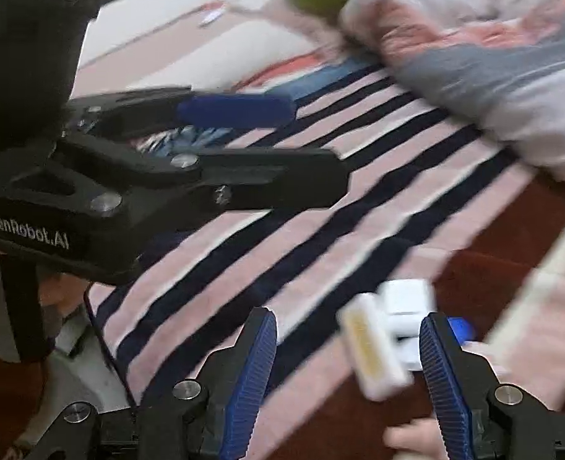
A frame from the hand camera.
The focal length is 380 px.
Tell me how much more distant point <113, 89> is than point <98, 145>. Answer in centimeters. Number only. 57.1
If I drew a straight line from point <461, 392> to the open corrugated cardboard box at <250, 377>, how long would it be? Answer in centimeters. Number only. not in the image
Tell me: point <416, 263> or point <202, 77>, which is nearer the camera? point <416, 263>
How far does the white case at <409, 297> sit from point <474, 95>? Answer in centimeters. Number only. 32.3
